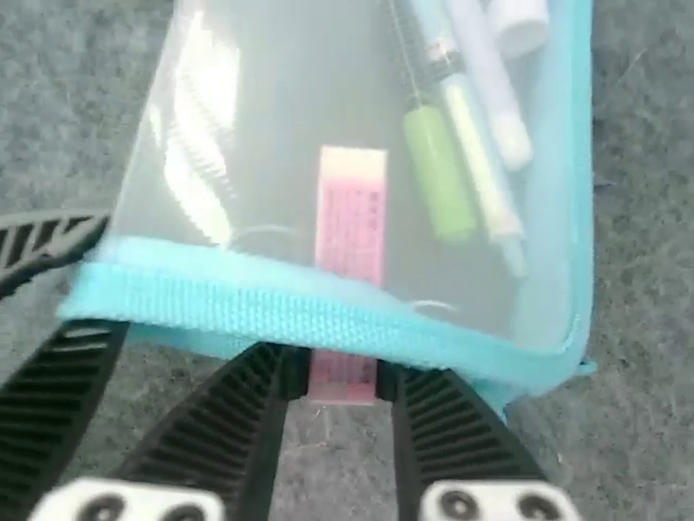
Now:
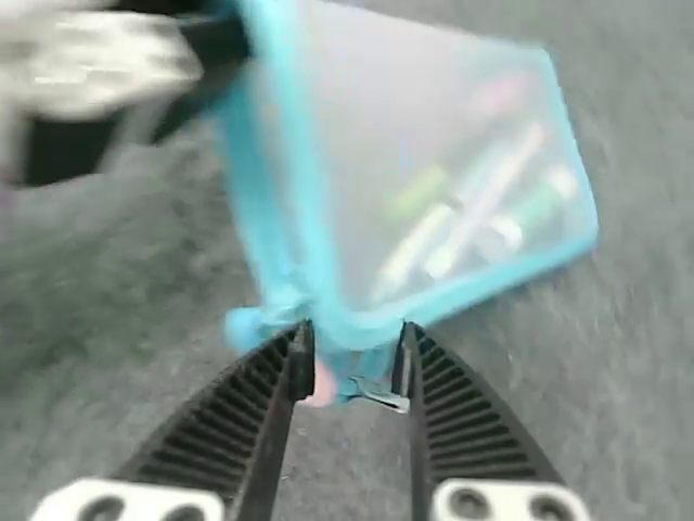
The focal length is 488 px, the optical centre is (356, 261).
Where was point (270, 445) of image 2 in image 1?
on the gripper
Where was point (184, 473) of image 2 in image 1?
on the gripper
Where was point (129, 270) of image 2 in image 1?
[125, 413]
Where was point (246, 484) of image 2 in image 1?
on the gripper
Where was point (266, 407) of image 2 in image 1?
on the gripper
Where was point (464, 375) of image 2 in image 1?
on the gripper
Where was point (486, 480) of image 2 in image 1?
on the gripper
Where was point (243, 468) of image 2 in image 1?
on the gripper
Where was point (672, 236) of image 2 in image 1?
out of view
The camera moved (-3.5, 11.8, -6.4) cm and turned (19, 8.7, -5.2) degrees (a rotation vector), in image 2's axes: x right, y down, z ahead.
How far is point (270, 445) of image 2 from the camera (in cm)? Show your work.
Same point in image 1: it moves with the camera, so can't triangulate
Estimated depth: about 9.6 cm
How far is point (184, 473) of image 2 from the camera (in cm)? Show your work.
Same point in image 1: it moves with the camera, so can't triangulate
Estimated depth: about 7.9 cm
